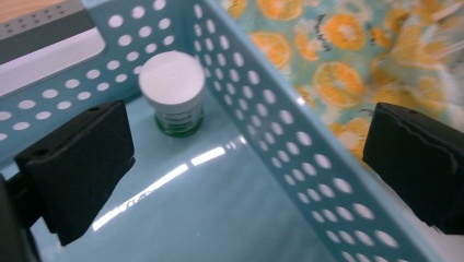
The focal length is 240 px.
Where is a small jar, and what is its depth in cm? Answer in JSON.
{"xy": [171, 76], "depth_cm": 14.8}
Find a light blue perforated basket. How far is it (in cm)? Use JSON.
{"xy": [364, 230], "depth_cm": 12.2}
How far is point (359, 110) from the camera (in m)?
0.198
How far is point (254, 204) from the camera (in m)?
0.176
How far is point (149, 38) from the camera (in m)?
0.168
